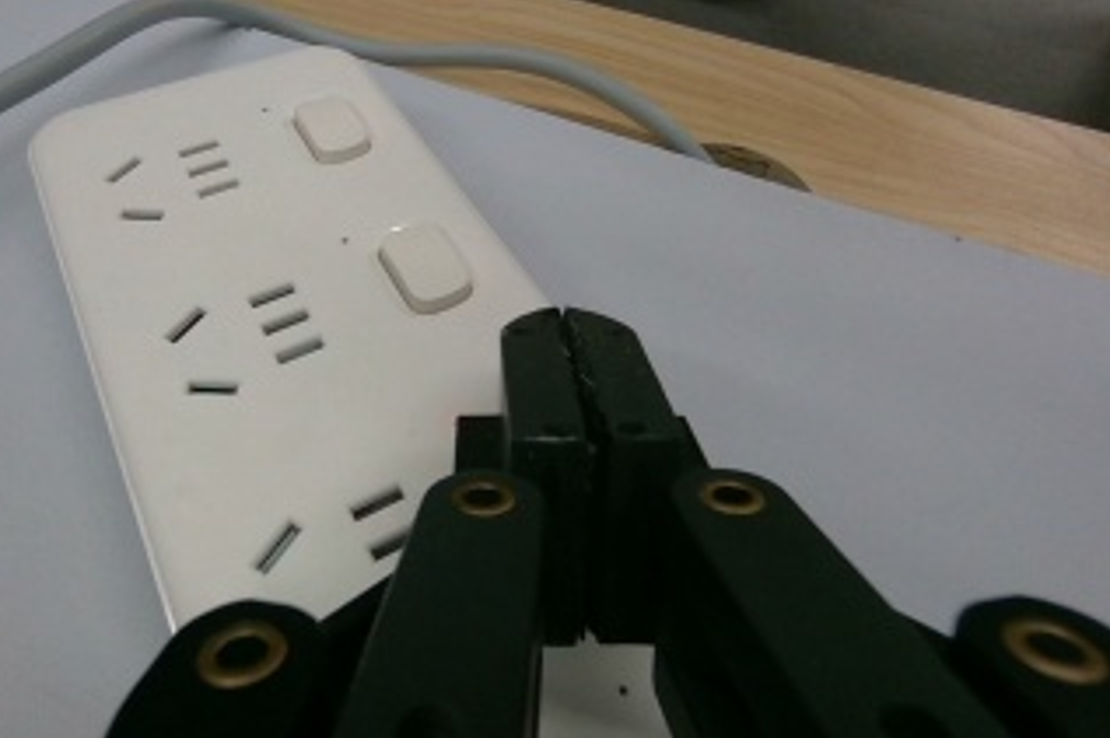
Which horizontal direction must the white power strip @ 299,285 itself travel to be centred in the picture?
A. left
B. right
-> B
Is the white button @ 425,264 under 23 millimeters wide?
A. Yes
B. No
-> A
